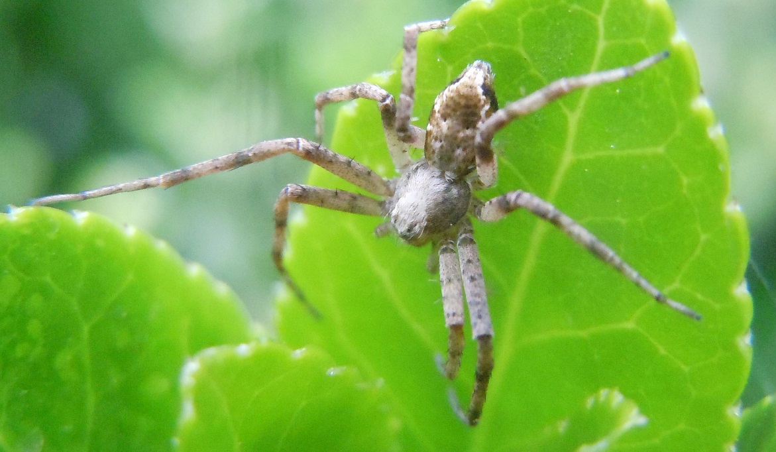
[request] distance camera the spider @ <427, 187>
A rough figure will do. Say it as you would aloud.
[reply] Thirty-four millimetres
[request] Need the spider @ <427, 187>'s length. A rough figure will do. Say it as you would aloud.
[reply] Twenty-one millimetres
